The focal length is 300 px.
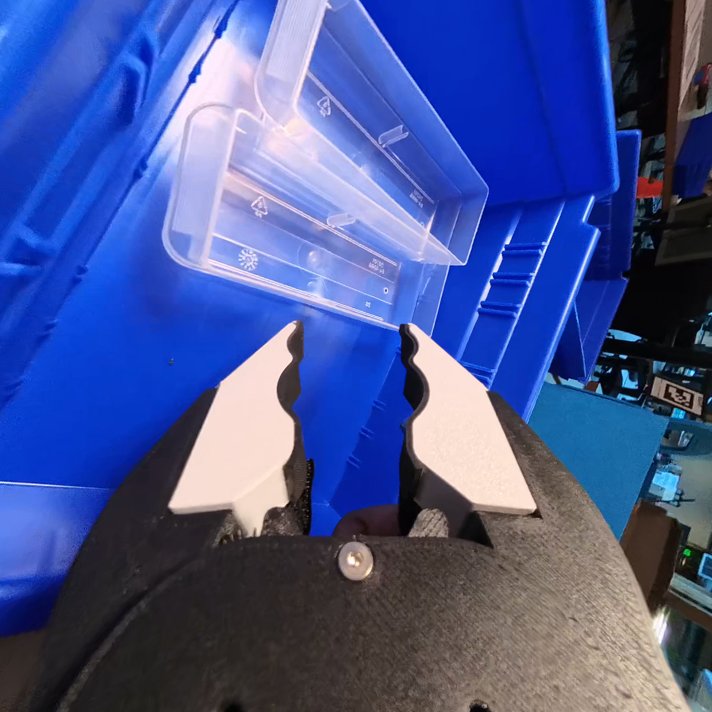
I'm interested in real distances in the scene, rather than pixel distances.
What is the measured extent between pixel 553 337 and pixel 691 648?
697.3cm

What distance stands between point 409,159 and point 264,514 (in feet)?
0.70

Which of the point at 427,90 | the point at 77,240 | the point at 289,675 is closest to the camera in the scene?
the point at 289,675

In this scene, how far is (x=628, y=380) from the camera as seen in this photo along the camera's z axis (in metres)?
3.37

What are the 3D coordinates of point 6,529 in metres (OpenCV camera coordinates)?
(-0.116, 0.057, 0.099)

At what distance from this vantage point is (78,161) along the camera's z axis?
0.201 feet

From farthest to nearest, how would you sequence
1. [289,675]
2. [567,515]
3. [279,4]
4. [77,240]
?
[279,4], [77,240], [567,515], [289,675]

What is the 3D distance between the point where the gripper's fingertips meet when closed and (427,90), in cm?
14.7

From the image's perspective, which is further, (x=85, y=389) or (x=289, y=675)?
(x=85, y=389)

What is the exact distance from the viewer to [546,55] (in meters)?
0.14

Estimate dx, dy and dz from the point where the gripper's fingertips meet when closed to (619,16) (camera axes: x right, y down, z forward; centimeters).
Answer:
(194.4, -248.5, 204.6)

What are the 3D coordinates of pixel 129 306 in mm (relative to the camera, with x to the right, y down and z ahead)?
(-96, -21, 126)

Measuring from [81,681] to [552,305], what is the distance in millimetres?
226

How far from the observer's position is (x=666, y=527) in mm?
480

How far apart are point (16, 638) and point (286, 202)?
22.0 cm

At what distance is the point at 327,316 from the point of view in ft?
0.63

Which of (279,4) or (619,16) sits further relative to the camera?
(619,16)

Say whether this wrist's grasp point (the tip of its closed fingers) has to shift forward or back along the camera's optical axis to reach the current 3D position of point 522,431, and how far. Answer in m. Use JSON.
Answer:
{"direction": "back", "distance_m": 0.072}

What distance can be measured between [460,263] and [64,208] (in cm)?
19.0

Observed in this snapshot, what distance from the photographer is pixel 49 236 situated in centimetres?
6.5

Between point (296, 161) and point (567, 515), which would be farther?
point (296, 161)

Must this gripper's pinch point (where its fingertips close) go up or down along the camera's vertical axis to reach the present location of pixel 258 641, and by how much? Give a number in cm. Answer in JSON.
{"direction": "down", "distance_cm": 5.5}

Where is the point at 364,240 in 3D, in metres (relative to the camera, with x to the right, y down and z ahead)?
(0.005, -0.074, 0.191)

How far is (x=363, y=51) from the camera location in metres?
0.14

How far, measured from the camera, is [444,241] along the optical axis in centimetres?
21.7

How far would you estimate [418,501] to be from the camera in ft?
0.25
